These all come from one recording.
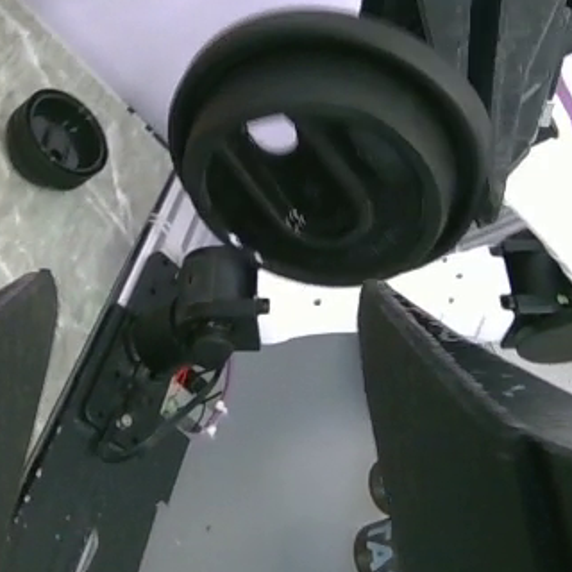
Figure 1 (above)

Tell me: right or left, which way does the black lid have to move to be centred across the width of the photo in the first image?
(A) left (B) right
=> (B) right
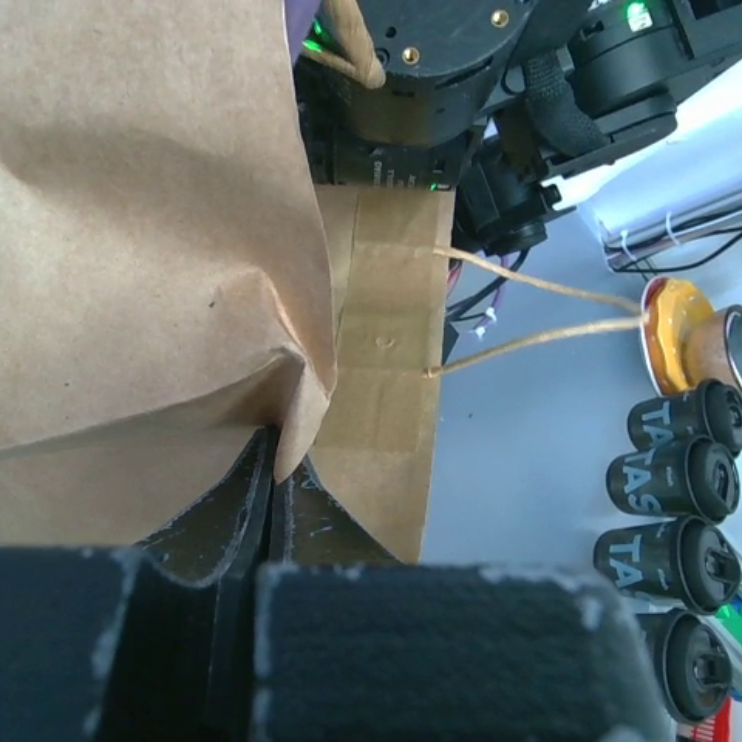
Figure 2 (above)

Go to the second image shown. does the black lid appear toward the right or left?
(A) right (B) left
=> (A) right
